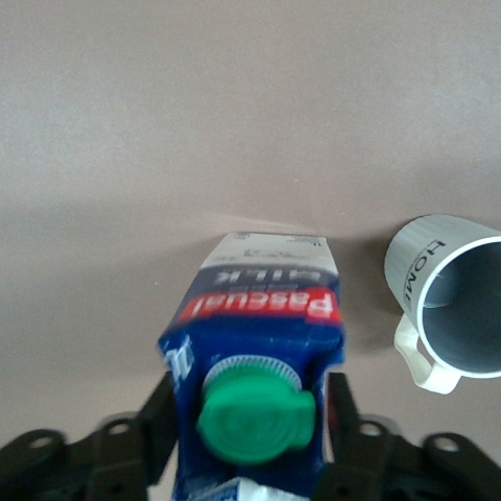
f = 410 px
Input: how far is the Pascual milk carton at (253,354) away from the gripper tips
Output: 4.5 centimeters in a straight line.
